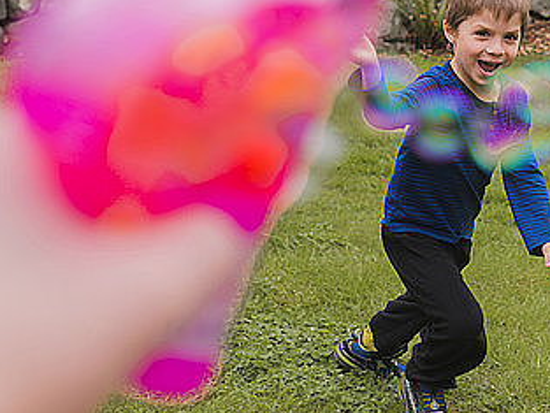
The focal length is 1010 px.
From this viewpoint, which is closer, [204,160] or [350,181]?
[204,160]

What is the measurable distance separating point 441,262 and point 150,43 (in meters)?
2.89

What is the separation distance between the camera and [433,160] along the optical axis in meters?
3.31

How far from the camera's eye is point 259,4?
58 centimetres

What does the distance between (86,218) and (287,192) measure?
16 centimetres

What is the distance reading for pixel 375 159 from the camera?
5.95 m

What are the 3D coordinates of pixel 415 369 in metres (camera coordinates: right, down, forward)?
(0.48, 0.56, 3.46)

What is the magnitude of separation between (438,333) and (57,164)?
2.93 metres

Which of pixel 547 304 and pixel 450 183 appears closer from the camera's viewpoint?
pixel 450 183

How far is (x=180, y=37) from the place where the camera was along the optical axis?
0.52 m

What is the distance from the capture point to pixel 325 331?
415cm

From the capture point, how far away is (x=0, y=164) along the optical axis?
49cm

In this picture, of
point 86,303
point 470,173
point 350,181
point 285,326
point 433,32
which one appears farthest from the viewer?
point 433,32

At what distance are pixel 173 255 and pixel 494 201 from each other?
5162 mm

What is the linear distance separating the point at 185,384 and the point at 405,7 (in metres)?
7.87

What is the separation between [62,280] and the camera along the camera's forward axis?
46 centimetres

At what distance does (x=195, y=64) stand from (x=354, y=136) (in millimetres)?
5837

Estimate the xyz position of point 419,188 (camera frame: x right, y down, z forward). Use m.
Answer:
(0.48, -0.06, 3.34)

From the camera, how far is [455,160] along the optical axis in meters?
3.28

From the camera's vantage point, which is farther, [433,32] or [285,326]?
[433,32]

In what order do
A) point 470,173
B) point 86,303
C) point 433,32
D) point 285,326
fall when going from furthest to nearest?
point 433,32 → point 285,326 → point 470,173 → point 86,303

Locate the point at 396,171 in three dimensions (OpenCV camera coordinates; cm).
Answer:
(42, -12, 344)

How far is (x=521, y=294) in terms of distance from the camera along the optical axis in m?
4.43
